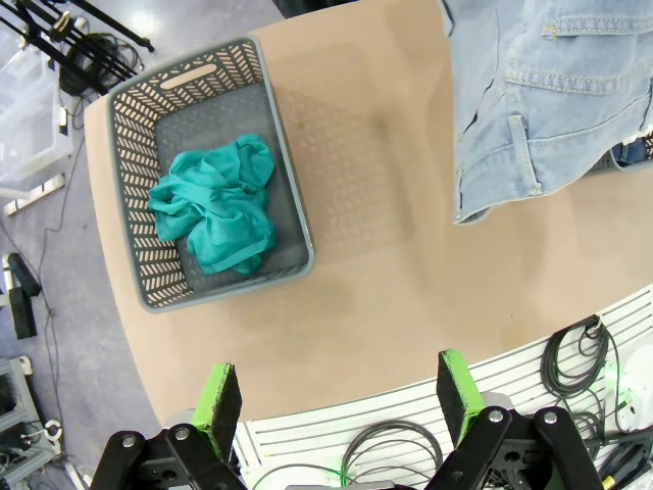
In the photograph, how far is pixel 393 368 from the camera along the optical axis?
513 mm

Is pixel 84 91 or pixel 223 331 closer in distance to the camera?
pixel 223 331

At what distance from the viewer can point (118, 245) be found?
1.785 feet

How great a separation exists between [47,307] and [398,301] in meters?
1.78

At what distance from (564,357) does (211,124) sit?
79.1 cm

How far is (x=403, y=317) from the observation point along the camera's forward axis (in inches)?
20.12

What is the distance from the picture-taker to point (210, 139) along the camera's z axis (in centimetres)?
52.3

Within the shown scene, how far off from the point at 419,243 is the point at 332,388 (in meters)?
0.25

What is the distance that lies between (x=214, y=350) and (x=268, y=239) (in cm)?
21.1

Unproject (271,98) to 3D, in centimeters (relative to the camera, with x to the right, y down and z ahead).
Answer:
(-6.0, -16.7, 39.1)

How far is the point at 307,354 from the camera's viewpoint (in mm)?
522

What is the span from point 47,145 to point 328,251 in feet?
5.89

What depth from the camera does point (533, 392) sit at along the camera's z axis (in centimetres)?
63.5

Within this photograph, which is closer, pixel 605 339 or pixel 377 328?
pixel 377 328

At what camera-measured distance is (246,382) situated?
20.85 inches

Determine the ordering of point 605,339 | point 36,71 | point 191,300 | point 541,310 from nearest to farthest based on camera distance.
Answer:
1. point 191,300
2. point 541,310
3. point 605,339
4. point 36,71

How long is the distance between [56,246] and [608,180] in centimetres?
202.7

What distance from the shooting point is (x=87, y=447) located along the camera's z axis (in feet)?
4.75

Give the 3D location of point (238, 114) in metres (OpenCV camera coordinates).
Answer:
(-0.130, -0.198, 0.520)

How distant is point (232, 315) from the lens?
0.53m

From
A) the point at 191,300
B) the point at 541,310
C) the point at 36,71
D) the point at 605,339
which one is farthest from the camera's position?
the point at 36,71

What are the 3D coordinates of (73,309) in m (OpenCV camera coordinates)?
(-1.184, 0.298, 1.441)

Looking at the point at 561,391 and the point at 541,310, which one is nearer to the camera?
the point at 541,310
